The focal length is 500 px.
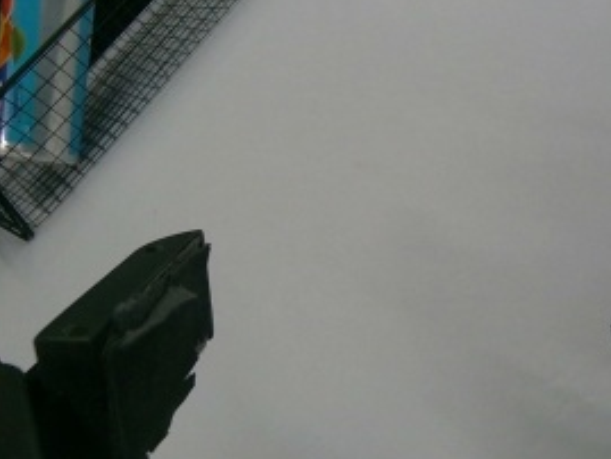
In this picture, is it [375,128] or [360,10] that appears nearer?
[375,128]

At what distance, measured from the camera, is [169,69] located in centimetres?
42.2

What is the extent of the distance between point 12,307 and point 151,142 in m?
0.14

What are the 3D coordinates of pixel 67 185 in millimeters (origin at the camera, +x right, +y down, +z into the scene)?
(-183, -35, 409)

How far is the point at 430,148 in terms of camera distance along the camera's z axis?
22.7cm

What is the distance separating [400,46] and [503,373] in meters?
0.20

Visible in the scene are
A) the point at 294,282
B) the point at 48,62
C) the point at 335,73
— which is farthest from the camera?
the point at 48,62

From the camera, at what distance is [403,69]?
0.879ft

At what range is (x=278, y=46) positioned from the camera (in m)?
0.35

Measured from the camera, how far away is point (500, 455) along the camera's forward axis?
0.15 meters

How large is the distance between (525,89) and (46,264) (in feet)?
1.07

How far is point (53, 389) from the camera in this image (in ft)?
0.22

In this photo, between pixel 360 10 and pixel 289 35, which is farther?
pixel 289 35

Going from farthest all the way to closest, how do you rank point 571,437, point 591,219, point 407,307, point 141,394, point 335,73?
point 335,73 > point 407,307 > point 591,219 > point 571,437 > point 141,394

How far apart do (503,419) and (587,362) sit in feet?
0.11

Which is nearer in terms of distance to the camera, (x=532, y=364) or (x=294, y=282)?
(x=532, y=364)

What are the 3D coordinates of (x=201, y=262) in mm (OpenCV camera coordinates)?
(-18, 6, 92)

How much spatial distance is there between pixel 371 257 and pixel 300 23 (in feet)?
0.69

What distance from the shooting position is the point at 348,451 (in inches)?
6.97

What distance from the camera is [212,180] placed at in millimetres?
310

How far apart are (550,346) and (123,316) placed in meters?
0.14

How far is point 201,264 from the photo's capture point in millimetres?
92

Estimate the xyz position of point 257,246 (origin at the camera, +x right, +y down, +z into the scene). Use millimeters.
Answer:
(-23, 9, 259)
